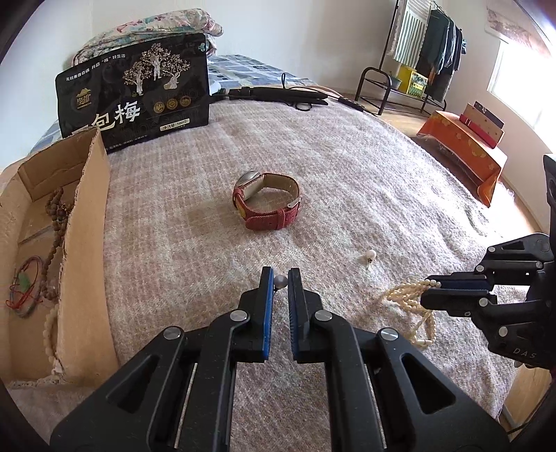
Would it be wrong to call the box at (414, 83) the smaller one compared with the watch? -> yes
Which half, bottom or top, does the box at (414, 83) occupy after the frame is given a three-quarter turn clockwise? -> top
